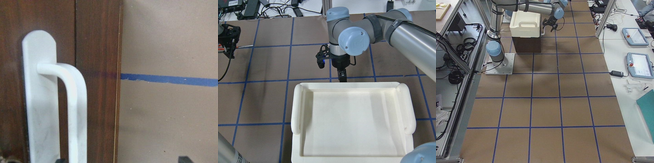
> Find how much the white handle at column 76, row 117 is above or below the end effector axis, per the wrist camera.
up 4.8 cm
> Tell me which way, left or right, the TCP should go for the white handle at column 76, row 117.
left
